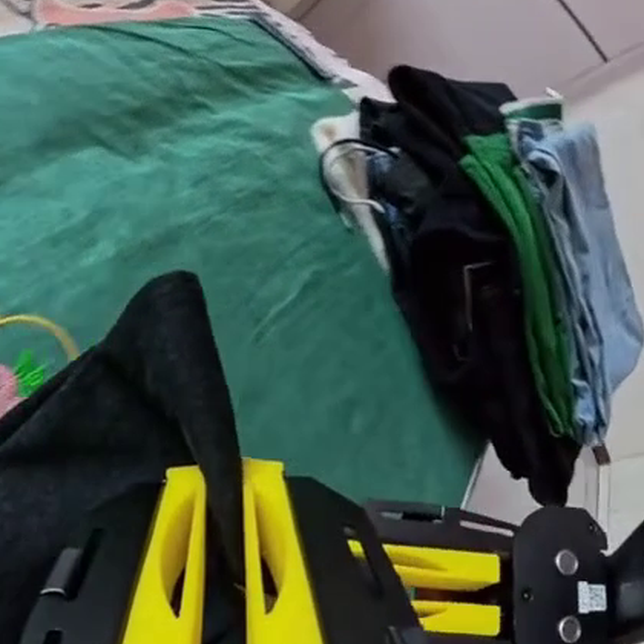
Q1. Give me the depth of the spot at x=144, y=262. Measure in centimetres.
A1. Depth: 42.3 cm.

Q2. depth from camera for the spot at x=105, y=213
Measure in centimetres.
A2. Roughly 41.9 cm from the viewpoint.

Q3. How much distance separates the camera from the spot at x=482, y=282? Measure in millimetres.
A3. Depth: 602 mm.

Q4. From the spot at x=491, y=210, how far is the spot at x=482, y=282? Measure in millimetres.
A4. About 99 mm apart.

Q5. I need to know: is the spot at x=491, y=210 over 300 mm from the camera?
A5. Yep

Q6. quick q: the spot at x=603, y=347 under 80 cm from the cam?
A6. Yep

